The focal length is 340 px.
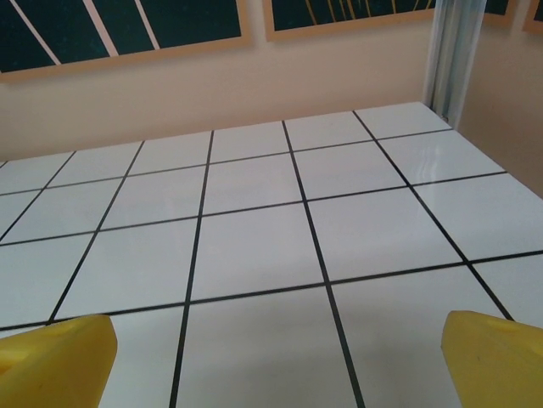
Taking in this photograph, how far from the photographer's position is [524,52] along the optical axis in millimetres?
346

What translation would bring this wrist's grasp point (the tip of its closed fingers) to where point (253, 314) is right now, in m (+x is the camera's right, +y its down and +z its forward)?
(-0.014, 0.036, 0.129)

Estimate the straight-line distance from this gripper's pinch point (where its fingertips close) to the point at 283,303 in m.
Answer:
0.136

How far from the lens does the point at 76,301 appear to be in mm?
249

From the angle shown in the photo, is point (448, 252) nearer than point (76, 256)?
Yes

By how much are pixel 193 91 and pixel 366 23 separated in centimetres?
24.2

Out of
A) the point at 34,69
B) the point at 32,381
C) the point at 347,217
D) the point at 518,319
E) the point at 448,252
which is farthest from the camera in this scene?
the point at 34,69

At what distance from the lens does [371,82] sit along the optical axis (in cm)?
47.0

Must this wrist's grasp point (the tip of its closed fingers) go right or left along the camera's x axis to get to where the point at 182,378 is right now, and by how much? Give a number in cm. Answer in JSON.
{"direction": "left", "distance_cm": 5.3}

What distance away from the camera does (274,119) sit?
1.600ft

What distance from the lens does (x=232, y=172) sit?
1.232 ft

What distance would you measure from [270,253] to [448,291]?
5.02 inches

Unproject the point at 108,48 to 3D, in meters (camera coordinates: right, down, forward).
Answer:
(-0.205, -0.199, 0.417)

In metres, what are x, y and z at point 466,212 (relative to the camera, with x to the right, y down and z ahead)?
(0.161, 0.004, 0.276)

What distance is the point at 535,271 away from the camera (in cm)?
22.2

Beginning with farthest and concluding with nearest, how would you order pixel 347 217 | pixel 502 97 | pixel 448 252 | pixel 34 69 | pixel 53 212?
pixel 34 69 > pixel 502 97 > pixel 53 212 > pixel 347 217 > pixel 448 252

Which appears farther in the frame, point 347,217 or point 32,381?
point 347,217

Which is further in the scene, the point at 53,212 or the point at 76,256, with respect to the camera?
the point at 53,212

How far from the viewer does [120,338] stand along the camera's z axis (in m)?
0.219

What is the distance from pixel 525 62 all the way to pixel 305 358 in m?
0.374

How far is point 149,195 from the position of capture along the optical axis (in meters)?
0.355

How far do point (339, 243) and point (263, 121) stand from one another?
0.278 m

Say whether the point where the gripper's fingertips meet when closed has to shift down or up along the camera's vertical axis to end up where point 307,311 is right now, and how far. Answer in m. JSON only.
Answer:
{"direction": "down", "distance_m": 0.033}

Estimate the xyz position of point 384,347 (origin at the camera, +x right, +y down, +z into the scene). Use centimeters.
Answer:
(6.6, 8.1, 19.3)

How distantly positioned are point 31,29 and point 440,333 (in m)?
0.522

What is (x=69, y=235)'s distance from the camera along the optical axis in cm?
31.7

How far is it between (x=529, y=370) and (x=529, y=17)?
1.357 feet
